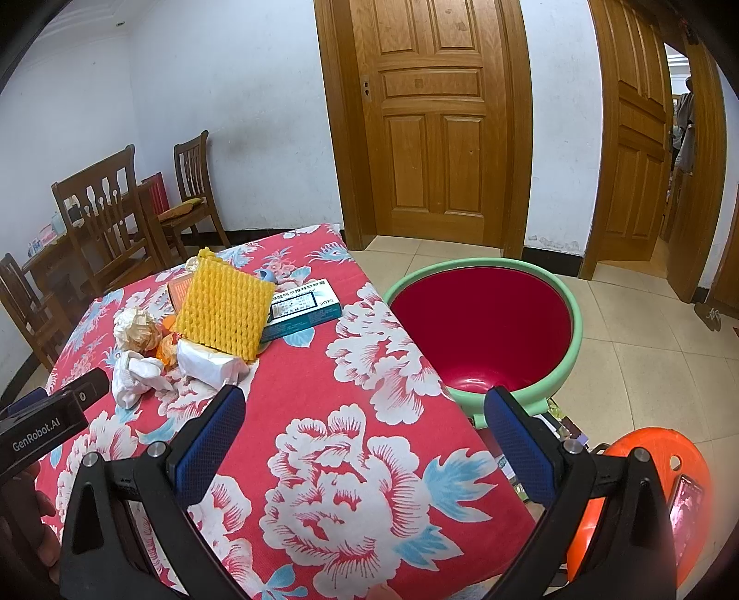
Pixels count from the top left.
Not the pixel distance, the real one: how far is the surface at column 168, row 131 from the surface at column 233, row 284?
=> 92.3 in
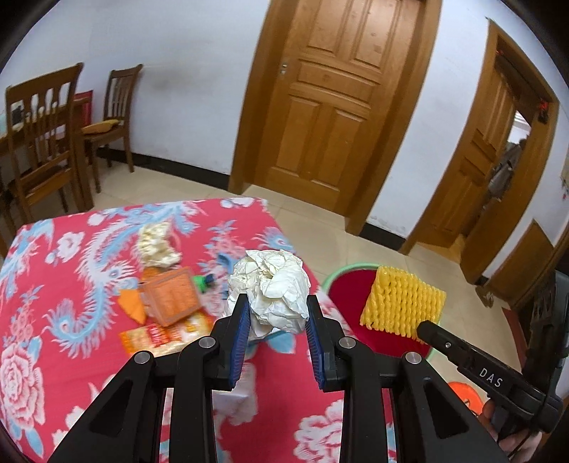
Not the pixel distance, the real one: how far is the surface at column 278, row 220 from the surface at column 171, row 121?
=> 43.1 in
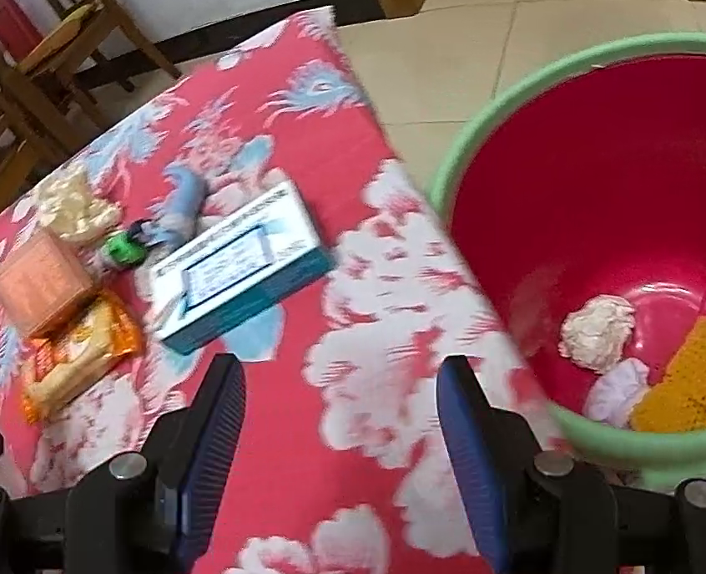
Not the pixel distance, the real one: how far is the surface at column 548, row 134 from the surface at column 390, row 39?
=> 47.3 in
